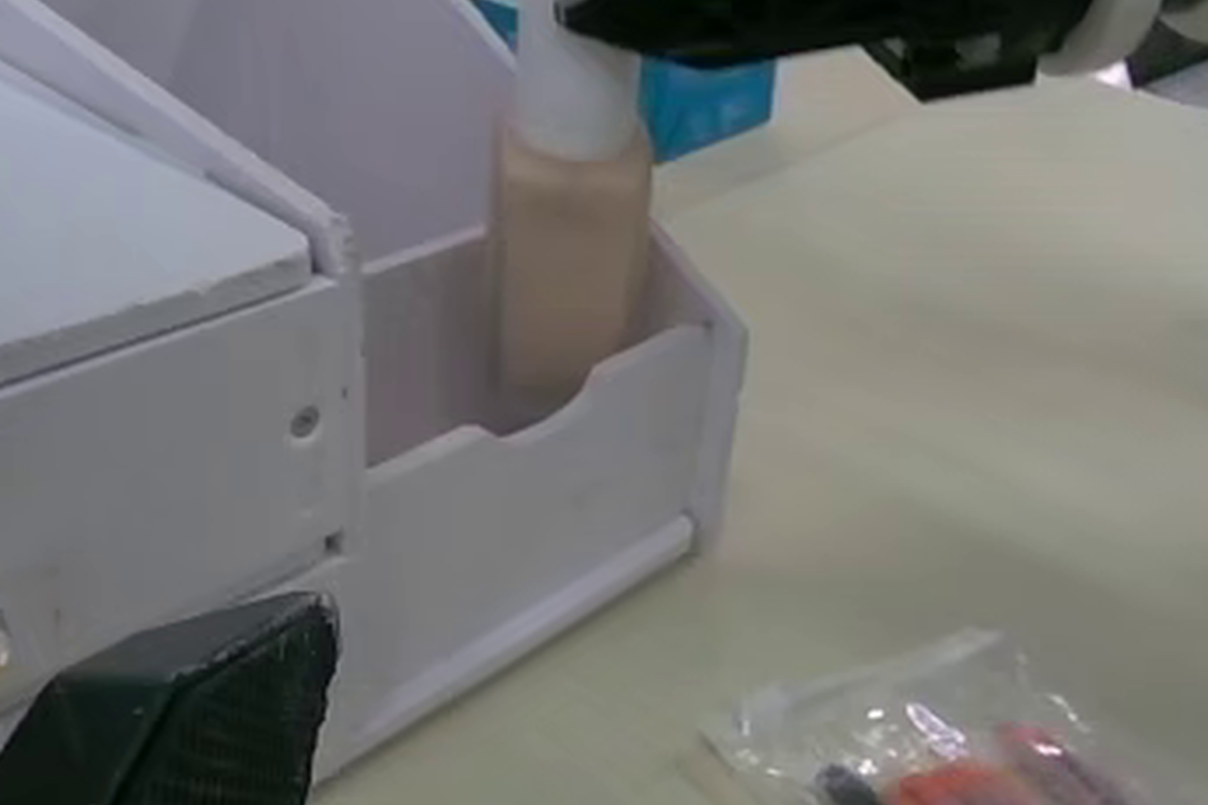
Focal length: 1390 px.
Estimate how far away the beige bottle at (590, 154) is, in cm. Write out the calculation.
Physical size ~ 3.2 cm
Edges: (498, 154), (649, 154)
Apparent size = 649 - 498 = 151 px
Distance = focal length * physical size / apparent size = 1390 * 3.2 / 151 = 29.5 cm
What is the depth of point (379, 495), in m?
0.261
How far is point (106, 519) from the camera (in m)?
0.203
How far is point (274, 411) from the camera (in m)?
0.221
